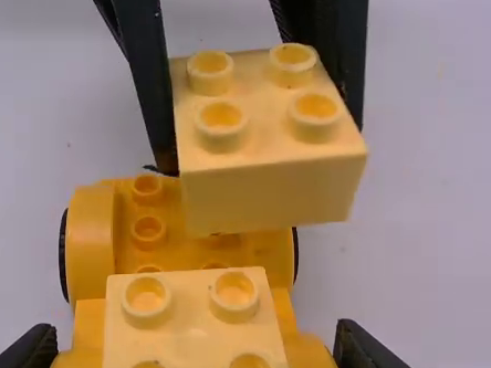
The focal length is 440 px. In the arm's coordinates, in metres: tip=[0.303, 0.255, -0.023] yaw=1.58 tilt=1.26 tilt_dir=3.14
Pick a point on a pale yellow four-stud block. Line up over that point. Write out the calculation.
Pale yellow four-stud block: at (194, 361)
Where the gripper would land: (194, 349)
Offset right in the picture ≈ -0.001 m
Offset up in the picture ≈ -0.012 m
Picture right, in the arm's axes = (cos(yaw), sin(yaw)) = (cos(1.58), sin(1.58)) = (-0.009, 1.000)
Picture up, in the arm's axes = (-sin(yaw), cos(yaw)) = (-1.000, -0.009)
Move = offset right × picture right + offset up × picture up = -0.001 × (-0.009, 1.000) + (-0.012) × (-1.000, -0.009) = (0.012, -0.001) m
Target = tip + move = (0.303, 0.255) + (0.012, -0.001) = (0.315, 0.254) m
Distance to move = √(0.012² + (-0.001)²) = 0.012 m
Already lined up (within 0.02 m)? 0.012 < 0.02, so yes
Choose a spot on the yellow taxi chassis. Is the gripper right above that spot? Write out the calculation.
Yellow taxi chassis: at (92, 241)
Where the gripper would land: (194, 349)
Offset right in the picture ≈ -0.024 m
Offset up in the picture ≈ 0.020 m
Picture right, in the arm's axes = (cos(yaw), sin(yaw)) = (cos(1.58), sin(1.58)) = (-0.009, 1.000)
Picture up, in the arm's axes = (-sin(yaw), cos(yaw)) = (-1.000, -0.009)
Move = offset right × picture right + offset up × picture up = -0.024 × (-0.009, 1.000) + 0.020 × (-1.000, -0.009) = (-0.020, -0.024) m
Target = tip + move = (0.303, 0.255) + (-0.020, -0.024) = (0.283, 0.231) m
Distance to move = √((-0.020)² + (-0.024)²) = 0.031 m
Lined up (within 0.02 m)? 0.031 ≥ 0.02, so no
